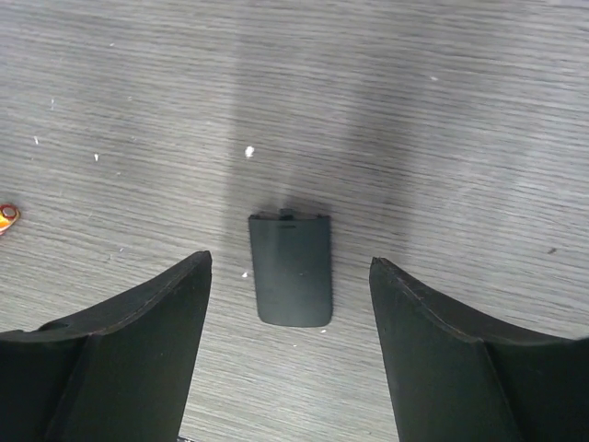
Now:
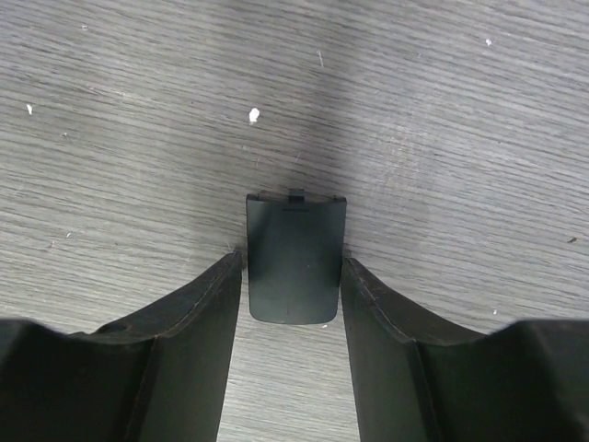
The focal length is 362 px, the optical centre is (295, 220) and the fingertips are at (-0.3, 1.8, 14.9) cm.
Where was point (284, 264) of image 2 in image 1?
[281, 273]
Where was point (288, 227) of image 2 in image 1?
[280, 241]
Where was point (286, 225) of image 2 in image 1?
[280, 239]
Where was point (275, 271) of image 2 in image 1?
[274, 278]
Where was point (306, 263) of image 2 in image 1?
[299, 272]
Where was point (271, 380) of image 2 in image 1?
[281, 381]
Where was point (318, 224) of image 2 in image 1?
[305, 238]
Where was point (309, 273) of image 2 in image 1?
[303, 281]
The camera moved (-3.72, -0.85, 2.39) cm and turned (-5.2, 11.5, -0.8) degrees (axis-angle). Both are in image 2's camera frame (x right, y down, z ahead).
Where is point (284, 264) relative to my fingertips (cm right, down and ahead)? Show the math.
In image 1: (281, 273)
Lens distortion: small
Corrected for the turn = (281, 273) rotated by (5.2, -11.5, 0.8) degrees = (207, 240)
Parallax in x = 207 - 284 = -77 px
Pixels from centre = 207 - 295 = -88 px
Depth = (focal length × move right - pixels from centre × move ahead) / parallax = (362 × (-3.72) - (-88) × 2.39) / (-77) = (-1346.64 - (-210.32)) / (-77) = -1136.32 / (-77) = 14.8 cm
Right of the camera = (x - centre x) × depth / focal length = (284 - 295) × 14.8 / 362 = -0.4 cm
Down from the camera = (y - centre y) × depth / focal length = (264 - 220) × 14.8 / 362 = 1.8 cm
From the fingertips = (right, down, depth) - fingertips = (-0.4, 1.8, 14.8) - (-0.3, 1.8, 14.9) = (-0.1, 0.0, -0.1) cm
If I closed now, would that point be between the fingertips? yes
